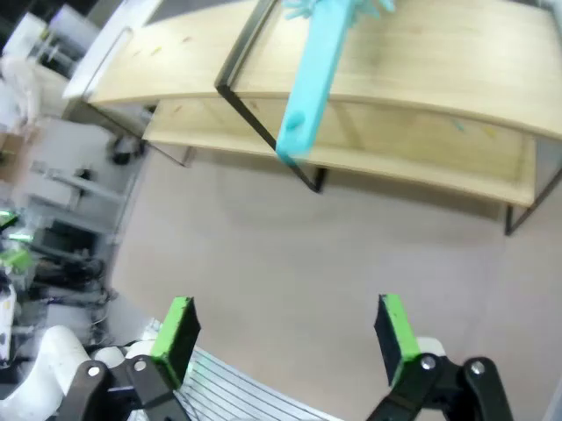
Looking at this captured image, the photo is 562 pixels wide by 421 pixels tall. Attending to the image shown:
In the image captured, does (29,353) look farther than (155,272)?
Yes

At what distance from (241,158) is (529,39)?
668mm

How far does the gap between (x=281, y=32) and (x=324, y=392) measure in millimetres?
619

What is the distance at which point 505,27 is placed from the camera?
0.25 metres

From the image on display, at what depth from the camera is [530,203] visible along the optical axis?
0.34 m

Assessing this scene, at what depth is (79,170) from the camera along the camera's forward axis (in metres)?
2.72

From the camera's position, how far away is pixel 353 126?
0.49 meters

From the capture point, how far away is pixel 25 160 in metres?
1.59

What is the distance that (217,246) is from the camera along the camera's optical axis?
0.74 meters

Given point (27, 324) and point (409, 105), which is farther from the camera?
point (27, 324)

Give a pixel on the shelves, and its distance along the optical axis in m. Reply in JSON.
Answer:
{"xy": [421, 61], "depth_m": 0.280}

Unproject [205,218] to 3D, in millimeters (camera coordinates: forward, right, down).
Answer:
(781, -192, 6)

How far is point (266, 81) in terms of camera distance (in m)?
0.35

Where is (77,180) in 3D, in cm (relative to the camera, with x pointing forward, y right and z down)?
(200.1, -150.7, -26.8)

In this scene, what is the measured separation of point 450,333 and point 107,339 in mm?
2371

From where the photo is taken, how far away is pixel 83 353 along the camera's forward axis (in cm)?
64.1

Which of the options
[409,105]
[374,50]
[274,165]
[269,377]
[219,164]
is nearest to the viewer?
[409,105]

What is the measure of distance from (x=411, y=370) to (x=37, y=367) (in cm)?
87.3
